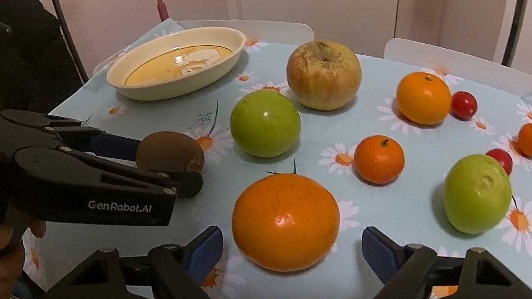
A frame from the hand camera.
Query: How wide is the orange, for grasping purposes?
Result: 57 mm.
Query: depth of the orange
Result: 140 mm.
